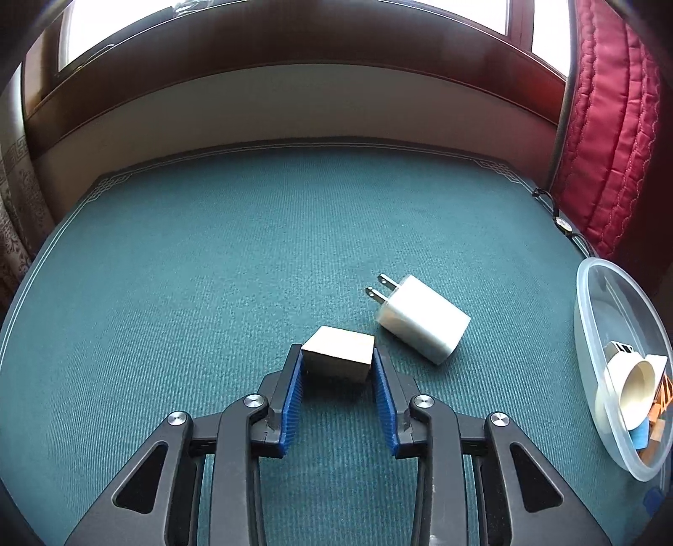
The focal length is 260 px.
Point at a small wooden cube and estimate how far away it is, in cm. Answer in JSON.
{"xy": [339, 354], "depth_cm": 10.9}
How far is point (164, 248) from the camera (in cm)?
17.9
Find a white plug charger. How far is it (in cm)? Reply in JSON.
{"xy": [420, 319], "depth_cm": 12.4}
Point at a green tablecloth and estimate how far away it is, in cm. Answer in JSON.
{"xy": [210, 273], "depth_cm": 16.5}
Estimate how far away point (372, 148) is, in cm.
32.2
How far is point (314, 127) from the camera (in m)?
0.33
